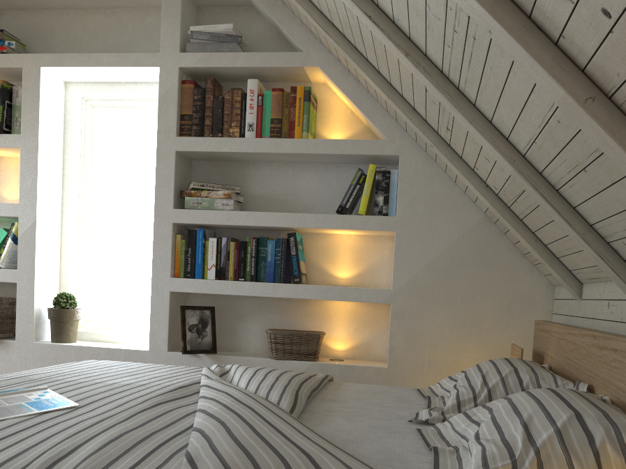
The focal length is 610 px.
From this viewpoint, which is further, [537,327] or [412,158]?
[412,158]

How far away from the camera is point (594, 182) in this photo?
1.33 meters

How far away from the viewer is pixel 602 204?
4.54ft

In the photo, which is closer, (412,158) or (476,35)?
(476,35)

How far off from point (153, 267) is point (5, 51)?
4.18ft

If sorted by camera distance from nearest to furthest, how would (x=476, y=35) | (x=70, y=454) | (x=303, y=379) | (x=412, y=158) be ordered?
(x=70, y=454) < (x=476, y=35) < (x=303, y=379) < (x=412, y=158)

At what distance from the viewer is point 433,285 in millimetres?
2677

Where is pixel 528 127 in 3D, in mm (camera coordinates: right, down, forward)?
(488, -239, 1426)

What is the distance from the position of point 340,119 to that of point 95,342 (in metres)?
1.66

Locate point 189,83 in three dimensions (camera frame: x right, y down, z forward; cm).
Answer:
(-57, -69, 301)

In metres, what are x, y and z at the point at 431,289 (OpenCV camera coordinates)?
(0.52, 0.24, 2.68)

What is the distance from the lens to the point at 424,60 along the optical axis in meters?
1.68

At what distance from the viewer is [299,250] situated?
2881mm

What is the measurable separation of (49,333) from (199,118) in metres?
1.33

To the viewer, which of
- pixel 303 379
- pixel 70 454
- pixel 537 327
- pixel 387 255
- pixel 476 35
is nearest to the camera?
pixel 70 454

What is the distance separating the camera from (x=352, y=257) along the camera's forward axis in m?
2.96

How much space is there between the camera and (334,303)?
9.69 ft

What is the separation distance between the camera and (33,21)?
11.1 ft

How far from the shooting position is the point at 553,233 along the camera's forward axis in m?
1.93

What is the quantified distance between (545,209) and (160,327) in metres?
1.90

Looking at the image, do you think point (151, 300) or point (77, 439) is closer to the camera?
point (77, 439)

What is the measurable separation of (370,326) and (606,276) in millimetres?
1304

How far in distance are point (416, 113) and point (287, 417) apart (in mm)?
1366
